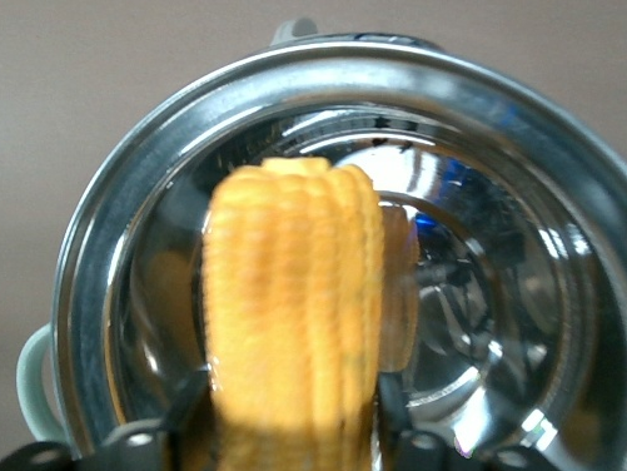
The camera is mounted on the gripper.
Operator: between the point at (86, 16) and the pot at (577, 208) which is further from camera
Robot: point at (86, 16)
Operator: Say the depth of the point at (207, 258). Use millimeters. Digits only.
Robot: 151
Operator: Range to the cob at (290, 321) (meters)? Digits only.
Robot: 0.141
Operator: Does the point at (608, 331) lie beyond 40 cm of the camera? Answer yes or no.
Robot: no
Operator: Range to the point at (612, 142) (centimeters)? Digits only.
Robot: 25.3
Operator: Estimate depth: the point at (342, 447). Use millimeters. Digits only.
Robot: 146
